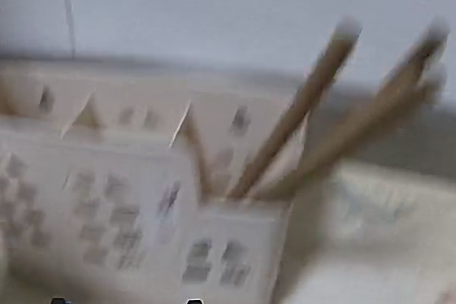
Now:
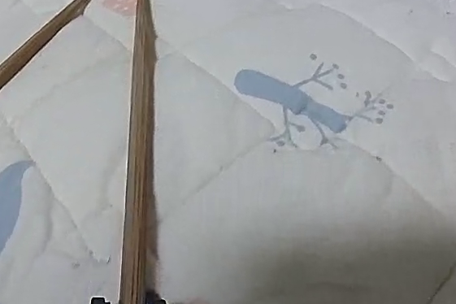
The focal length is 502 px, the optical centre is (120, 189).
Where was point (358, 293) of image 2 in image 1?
out of view
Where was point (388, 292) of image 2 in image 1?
out of view
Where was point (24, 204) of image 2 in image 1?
out of view
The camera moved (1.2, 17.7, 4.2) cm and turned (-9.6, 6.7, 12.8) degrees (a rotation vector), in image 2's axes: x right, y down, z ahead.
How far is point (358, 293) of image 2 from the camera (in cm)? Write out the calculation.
In image 1: out of view, so can't triangulate
Depth by eye ≈ 12.3 cm
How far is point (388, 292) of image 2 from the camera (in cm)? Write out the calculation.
In image 1: out of view, so can't triangulate
Depth by eye ≈ 12.1 cm
